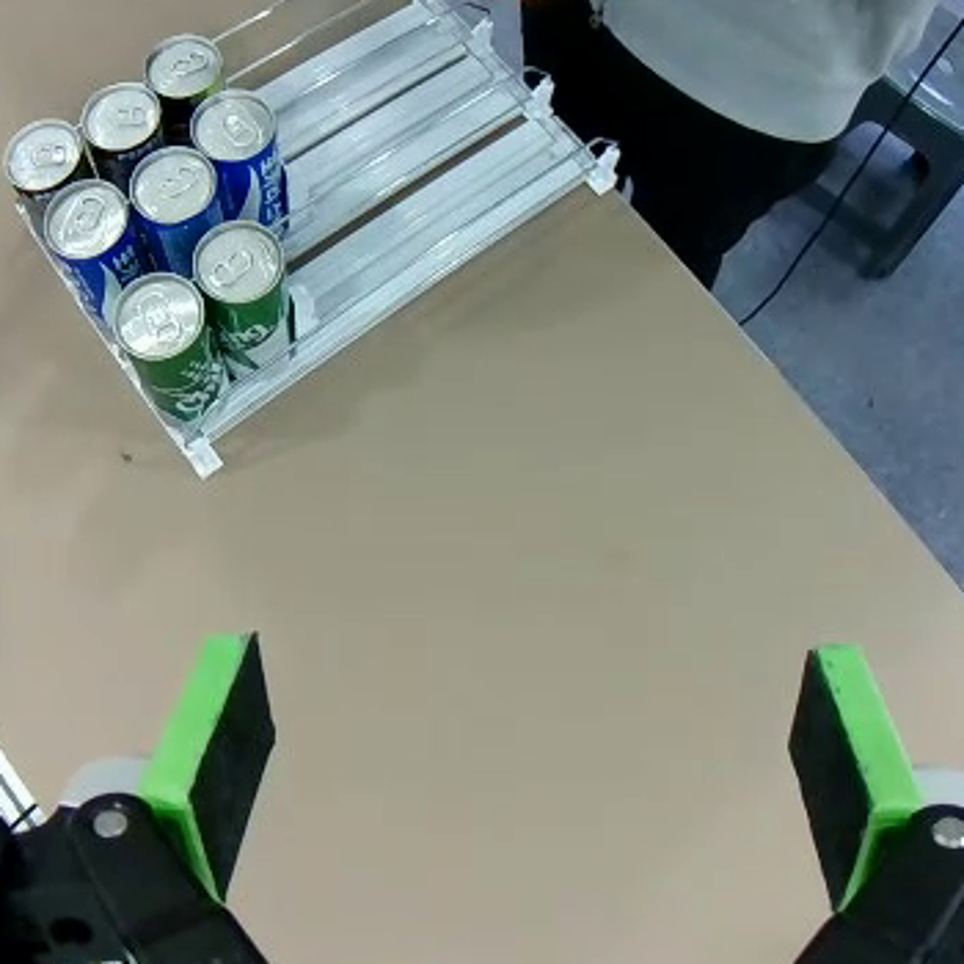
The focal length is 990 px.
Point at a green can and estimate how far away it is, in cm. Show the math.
Pixel: (243, 279)
Opposite edges: (211, 307), (284, 281)
Size in pixels = √((284 - 211)² + (307 - 281)²) = 77 px
Real size ≈ 4.4 cm
Depth = focal length × real size / size in pixels = 990 × 4.4 / 77 = 56.6 cm
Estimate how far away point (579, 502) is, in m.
0.665
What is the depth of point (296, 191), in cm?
70.7
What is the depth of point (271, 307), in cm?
56.6
